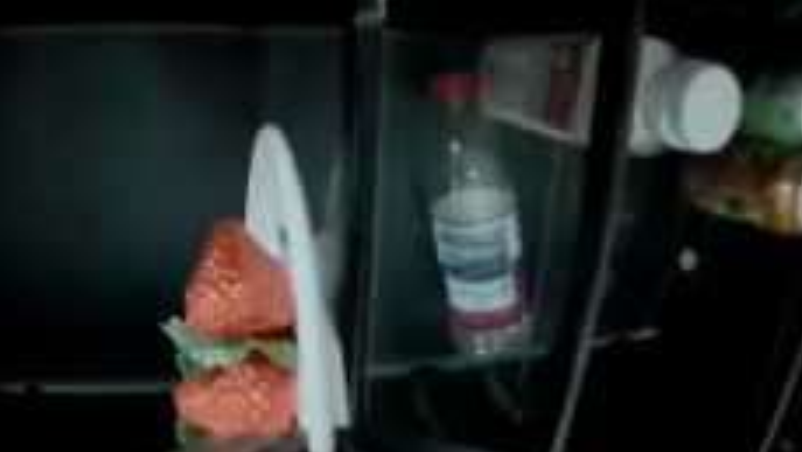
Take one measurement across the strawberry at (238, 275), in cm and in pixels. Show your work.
True span ≈ 3.6 cm
Edge pixels: (238, 218), (238, 341)
Span in pixels = 341 − 218 = 123 px
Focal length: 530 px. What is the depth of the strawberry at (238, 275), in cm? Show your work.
Depth = focal length × true span ÷ span in pixels = 530 × 3.6 ÷ 123 = 15.5 cm
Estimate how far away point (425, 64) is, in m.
0.352
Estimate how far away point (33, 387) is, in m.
0.368
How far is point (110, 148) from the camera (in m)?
0.338
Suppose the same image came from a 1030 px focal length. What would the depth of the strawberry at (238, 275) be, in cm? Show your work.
Depth = focal length × true span ÷ span in pixels = 1030 × 3.6 ÷ 123 = 30.1 cm
